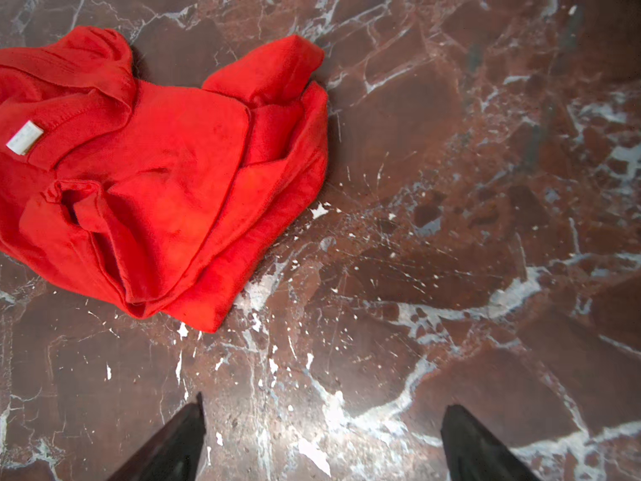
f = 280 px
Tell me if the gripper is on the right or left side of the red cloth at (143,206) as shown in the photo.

right

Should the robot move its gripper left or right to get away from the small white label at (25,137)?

right

